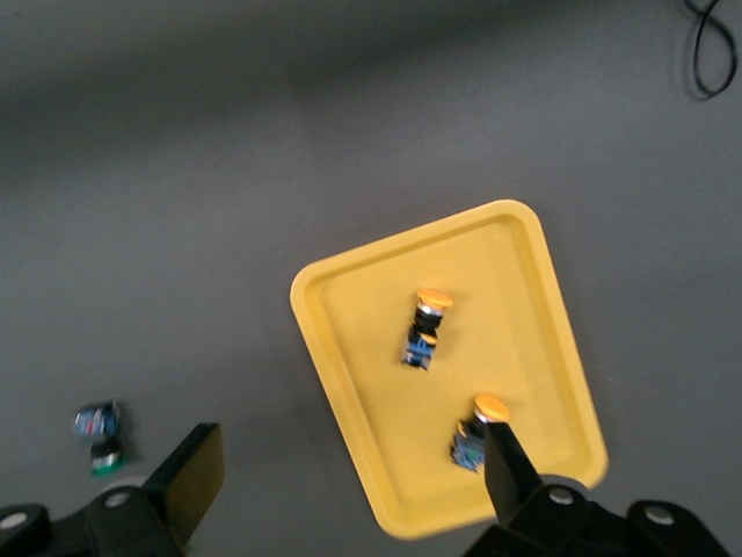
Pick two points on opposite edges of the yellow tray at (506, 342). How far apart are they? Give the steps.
Real span ≈ 26.5 cm
Opposite edges: (334, 413), (570, 334)
Span in the image = √((570 - 334)² + (413 - 334)²) = 249 px
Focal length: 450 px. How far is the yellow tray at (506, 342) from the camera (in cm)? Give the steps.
Depth = focal length · real span / span in the image = 450 · 26.5 / 249 = 47.9 cm
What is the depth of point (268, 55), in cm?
45.9
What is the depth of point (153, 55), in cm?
46.5
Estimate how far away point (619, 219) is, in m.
0.47
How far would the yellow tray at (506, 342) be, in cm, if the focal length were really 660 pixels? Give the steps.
Depth = focal length · real span / span in the image = 660 · 26.5 / 249 = 70.2 cm
